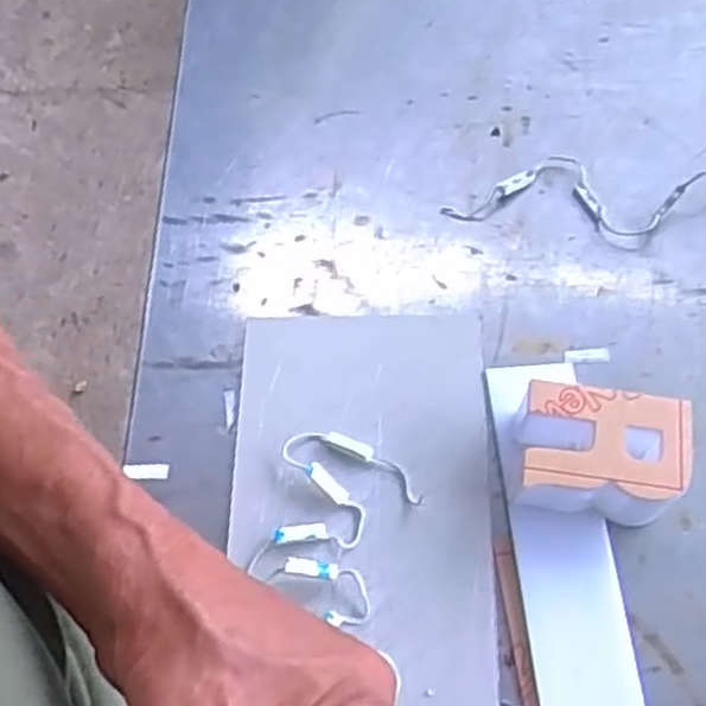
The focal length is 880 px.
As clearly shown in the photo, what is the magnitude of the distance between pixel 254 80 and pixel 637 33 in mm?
272

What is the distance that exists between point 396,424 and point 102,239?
3.708ft

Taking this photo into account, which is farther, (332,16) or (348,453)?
(332,16)

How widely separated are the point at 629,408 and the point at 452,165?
21.1 centimetres

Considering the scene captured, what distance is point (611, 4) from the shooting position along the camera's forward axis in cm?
62.5

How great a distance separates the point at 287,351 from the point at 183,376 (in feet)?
0.21

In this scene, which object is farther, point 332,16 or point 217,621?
point 332,16

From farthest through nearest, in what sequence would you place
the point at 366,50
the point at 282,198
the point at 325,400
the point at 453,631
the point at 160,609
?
1. the point at 366,50
2. the point at 282,198
3. the point at 325,400
4. the point at 453,631
5. the point at 160,609

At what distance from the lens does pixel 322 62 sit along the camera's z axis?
24.13 inches

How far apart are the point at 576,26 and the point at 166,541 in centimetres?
49.1

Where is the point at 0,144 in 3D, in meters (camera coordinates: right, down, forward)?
(-0.635, -0.376, 1.609)

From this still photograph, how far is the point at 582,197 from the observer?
55.2cm

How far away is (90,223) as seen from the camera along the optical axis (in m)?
1.52

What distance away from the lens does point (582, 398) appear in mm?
443

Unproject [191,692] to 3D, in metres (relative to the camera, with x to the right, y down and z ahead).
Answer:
(-0.047, 0.099, 0.256)

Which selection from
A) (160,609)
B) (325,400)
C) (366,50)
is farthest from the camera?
(366,50)

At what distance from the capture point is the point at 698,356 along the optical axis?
499mm

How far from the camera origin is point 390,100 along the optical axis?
0.60m

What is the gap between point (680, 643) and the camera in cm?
43.3

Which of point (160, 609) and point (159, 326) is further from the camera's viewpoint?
point (159, 326)

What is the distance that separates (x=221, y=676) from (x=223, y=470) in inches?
9.16

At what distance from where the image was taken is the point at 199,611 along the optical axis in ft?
0.88

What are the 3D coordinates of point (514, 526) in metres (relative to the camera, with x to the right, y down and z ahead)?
(0.085, 0.091, 0.458)
